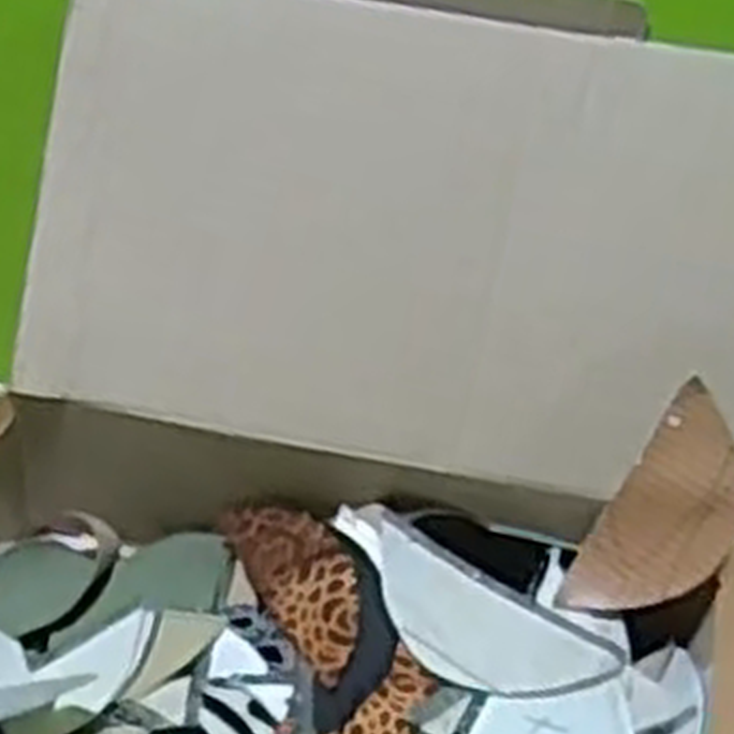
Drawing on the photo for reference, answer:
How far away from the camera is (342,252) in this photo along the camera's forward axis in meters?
0.670

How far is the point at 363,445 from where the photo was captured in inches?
26.55

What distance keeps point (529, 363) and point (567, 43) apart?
134mm

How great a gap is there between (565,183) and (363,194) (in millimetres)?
85

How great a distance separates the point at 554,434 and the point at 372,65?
0.175 m

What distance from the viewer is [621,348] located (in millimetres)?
656

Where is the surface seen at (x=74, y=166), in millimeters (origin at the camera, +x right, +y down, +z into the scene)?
(-124, -85, 649)

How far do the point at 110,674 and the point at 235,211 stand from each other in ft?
0.670

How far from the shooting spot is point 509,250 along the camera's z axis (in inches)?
25.99

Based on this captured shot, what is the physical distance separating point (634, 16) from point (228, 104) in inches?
6.73

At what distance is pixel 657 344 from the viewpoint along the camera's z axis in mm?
652

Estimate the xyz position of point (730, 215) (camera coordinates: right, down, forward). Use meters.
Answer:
(0.148, -0.062, 0.639)

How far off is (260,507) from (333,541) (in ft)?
0.144

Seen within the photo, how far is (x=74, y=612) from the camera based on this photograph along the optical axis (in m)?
0.680

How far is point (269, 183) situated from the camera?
2.183ft

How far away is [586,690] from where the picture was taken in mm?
645

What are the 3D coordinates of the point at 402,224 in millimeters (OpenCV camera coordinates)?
(15, -61, 667)

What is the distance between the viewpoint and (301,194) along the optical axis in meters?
0.667
